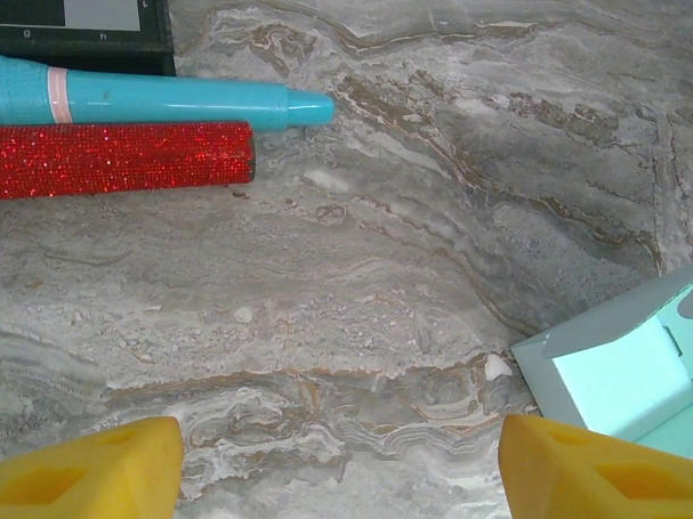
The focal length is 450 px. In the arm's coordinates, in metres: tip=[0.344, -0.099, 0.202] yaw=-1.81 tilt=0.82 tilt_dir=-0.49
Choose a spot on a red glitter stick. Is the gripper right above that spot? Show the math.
Red glitter stick: pixel (22, 160)
Going straight down, the gripper lands at: (258, 436)
Gap right in the picture: about -0.138 m
Gap up in the picture: about 0.139 m
Picture right, in the arm's axes = (cos(yaw), sin(yaw)) = (cos(-1.81), sin(-1.81)) = (-0.237, -0.972)
Picture up, in the arm's axes = (-sin(yaw), cos(yaw)) = (0.972, -0.237)
Move = gap right * picture right + gap up * picture up = -0.138 * (-0.237, -0.972) + 0.139 * (0.972, -0.237) = (0.168, 0.101) m
Goal = tip + move = (0.344, -0.099) + (0.168, 0.101) = (0.512, 0.002) m
Length of the move = sqrt(0.168^2 + 0.101^2) = 0.196 m
Lined up (within 0.02 m)? 0.196 >= 0.02, so no
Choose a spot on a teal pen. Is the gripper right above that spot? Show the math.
Teal pen: pixel (6, 91)
Going straight down, the gripper lands at: (258, 436)
Gap right in the picture: about -0.152 m
Gap up in the picture: about 0.177 m
Picture right, in the arm's axes = (cos(yaw), sin(yaw)) = (cos(-1.81), sin(-1.81)) = (-0.237, -0.972)
Picture up, in the arm's axes = (-sin(yaw), cos(yaw)) = (0.972, -0.237)
Move = gap right * picture right + gap up * picture up = -0.152 * (-0.237, -0.972) + 0.177 * (0.972, -0.237) = (0.208, 0.106) m
Goal = tip + move = (0.344, -0.099) + (0.208, 0.106) = (0.552, 0.007) m
Length of the move = sqrt(0.208^2 + 0.106^2) = 0.233 m
Lined up (within 0.02 m)? 0.233 >= 0.02, so no
